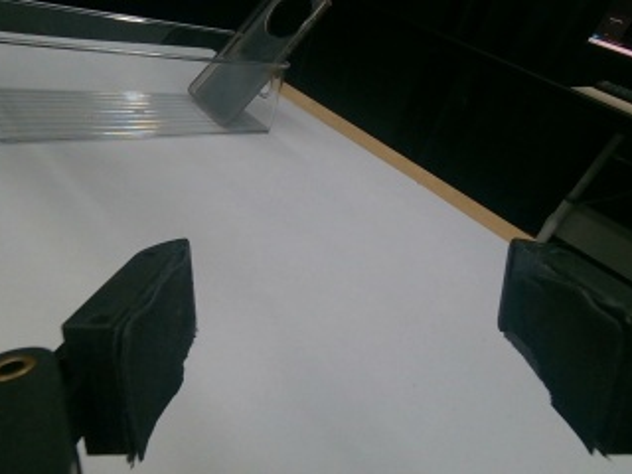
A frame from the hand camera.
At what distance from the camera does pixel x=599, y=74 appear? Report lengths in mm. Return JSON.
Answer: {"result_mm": 1418}
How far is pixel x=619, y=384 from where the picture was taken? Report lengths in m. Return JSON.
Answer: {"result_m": 0.066}
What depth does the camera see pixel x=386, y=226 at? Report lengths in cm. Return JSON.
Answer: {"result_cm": 37.2}
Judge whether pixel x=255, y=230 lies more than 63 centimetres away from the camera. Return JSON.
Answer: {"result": false}
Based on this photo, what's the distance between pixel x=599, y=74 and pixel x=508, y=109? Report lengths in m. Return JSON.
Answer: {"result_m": 0.286}
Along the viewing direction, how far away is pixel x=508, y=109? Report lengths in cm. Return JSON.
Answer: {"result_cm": 152.7}
